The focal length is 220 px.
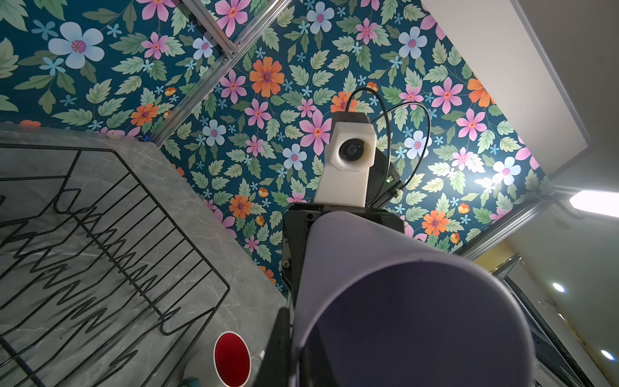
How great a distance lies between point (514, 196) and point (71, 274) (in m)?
1.16

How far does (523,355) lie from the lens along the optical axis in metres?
0.07

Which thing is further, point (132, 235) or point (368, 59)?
point (368, 59)

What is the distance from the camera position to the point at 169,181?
68.3 cm

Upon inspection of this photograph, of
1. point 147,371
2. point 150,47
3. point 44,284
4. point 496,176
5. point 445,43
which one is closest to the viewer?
point 44,284

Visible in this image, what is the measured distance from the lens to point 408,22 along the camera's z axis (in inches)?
26.74

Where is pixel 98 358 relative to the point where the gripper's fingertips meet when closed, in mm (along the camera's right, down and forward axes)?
(-273, 158, 202)

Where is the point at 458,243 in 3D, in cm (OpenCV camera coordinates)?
(58.2, 16.0, 77.2)

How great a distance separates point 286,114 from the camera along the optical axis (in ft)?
2.48

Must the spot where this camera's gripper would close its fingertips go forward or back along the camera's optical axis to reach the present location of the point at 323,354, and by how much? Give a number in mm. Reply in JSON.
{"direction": "back", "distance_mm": 28}

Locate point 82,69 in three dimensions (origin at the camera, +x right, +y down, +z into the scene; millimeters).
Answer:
(-442, -245, 443)

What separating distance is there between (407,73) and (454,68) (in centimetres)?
14.4

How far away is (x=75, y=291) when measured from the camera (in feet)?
1.05

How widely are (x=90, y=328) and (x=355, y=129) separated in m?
0.43

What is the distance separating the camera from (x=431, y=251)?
73 mm

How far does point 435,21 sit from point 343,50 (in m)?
0.29

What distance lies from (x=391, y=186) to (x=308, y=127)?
518mm

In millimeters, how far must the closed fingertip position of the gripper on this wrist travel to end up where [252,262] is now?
714

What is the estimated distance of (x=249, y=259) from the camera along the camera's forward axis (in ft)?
2.51

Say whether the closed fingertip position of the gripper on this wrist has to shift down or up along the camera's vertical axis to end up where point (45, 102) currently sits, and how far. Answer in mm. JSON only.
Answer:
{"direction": "up", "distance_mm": 230}

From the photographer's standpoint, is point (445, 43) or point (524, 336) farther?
point (445, 43)

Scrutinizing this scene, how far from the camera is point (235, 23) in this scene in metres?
0.65

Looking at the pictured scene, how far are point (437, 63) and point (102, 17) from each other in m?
0.87

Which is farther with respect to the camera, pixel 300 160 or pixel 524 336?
pixel 300 160

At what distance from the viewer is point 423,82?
27.61 inches

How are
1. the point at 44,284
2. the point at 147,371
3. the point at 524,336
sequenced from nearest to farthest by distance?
1. the point at 524,336
2. the point at 44,284
3. the point at 147,371

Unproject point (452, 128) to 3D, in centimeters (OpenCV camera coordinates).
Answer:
(51.6, -21.0, 71.4)
